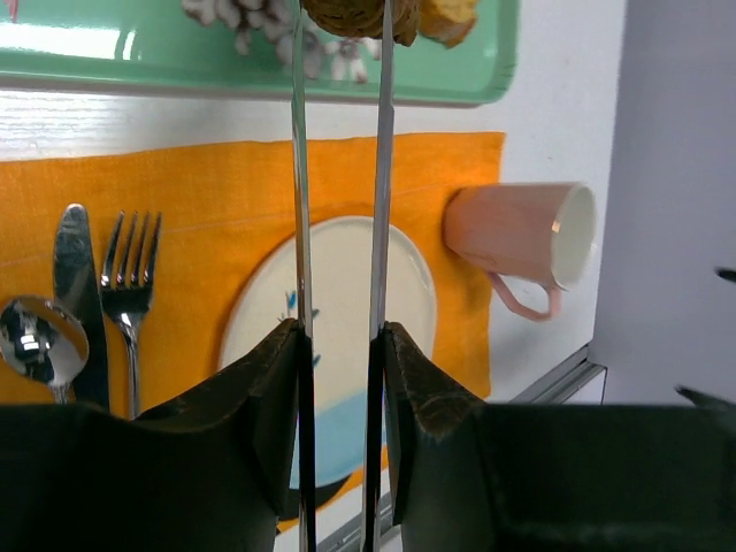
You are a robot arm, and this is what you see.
Query: Now determine: point x=694, y=71 or point x=514, y=139, which is farther from the camera?
Result: point x=694, y=71
Query: Say how much deeper point x=521, y=36 sits than point x=232, y=496. (Unit: centimetres)
Result: 37.4cm
Query: How far off is point x=286, y=273 from whoever took this picture, in centimetres?
Result: 29.5cm
Query: Does point x=450, y=268 or point x=316, y=363 sit farther from the camera?
Result: point x=450, y=268
Query: what is distance between point x=521, y=36 and point x=450, y=268
(Unit: centimetres)
Result: 24.0cm
Query: Estimate, in the real 3D scene, the distance from point x=286, y=273 to point x=316, y=363. (Unit: centimetres)
Result: 7.5cm
